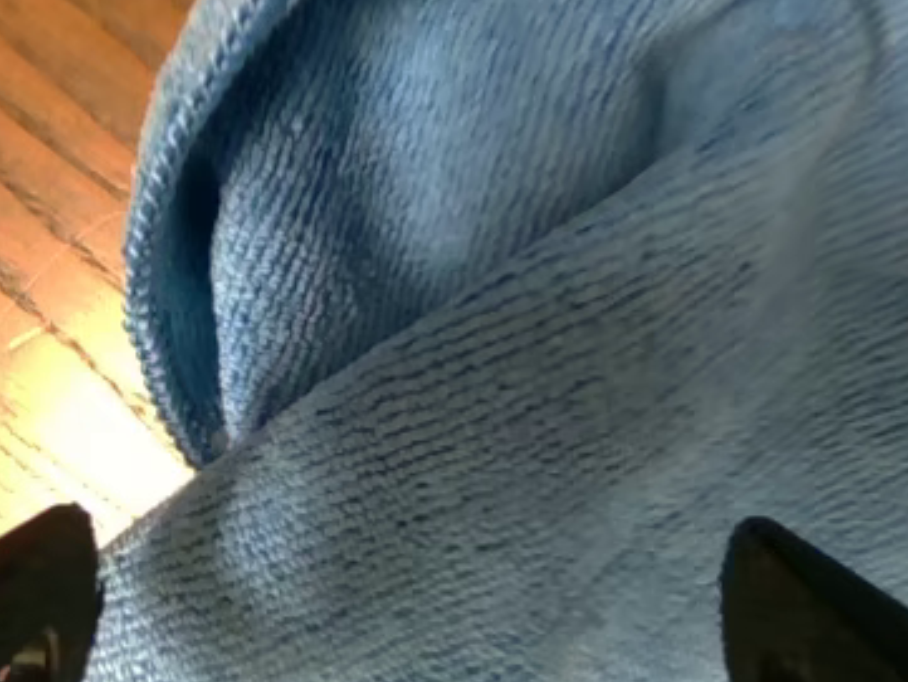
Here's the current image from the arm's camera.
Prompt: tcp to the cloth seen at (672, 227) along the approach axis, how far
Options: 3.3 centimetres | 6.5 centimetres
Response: 3.3 centimetres

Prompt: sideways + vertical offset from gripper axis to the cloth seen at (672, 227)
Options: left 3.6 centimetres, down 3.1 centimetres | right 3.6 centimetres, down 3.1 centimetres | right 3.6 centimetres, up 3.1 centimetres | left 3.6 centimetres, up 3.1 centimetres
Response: right 3.6 centimetres, up 3.1 centimetres

